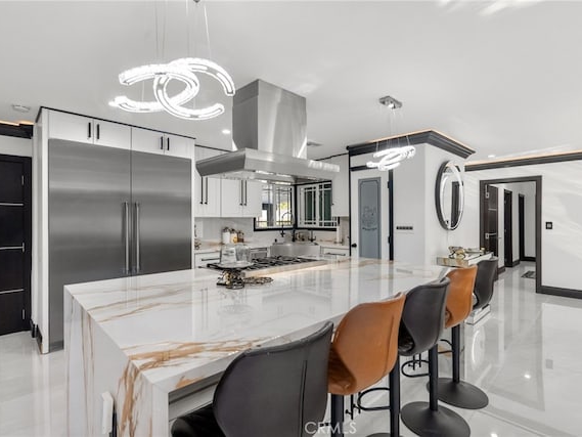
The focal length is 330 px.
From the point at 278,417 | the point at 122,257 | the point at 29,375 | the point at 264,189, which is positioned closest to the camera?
the point at 278,417

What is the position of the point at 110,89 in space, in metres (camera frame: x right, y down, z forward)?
(-1.56, -1.12, 2.81)

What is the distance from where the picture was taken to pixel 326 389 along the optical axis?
1.18 m

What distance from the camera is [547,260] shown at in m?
5.88

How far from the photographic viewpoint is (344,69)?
249 cm

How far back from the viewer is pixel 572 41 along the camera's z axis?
2.15 metres

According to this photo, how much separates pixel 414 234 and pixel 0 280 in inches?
201

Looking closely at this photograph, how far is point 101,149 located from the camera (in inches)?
139

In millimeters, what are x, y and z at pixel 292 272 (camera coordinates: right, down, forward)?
(6, 420, 2544)

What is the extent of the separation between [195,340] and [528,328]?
4.48 meters

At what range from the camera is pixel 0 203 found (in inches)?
147

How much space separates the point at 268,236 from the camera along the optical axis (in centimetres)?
603

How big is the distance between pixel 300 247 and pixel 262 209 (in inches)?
40.1

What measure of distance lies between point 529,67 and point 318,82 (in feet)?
5.12

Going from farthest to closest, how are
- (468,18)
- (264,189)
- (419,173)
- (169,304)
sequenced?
1. (264,189)
2. (419,173)
3. (468,18)
4. (169,304)

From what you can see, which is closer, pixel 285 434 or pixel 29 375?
pixel 285 434

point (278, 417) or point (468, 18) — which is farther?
point (468, 18)

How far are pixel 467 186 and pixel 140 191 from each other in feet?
19.9

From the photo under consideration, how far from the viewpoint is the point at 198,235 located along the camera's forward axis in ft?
17.0

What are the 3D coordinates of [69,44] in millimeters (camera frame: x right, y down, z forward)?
(-1445, -1131, 2103)

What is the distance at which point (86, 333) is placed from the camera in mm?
1554

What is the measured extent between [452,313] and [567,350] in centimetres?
222
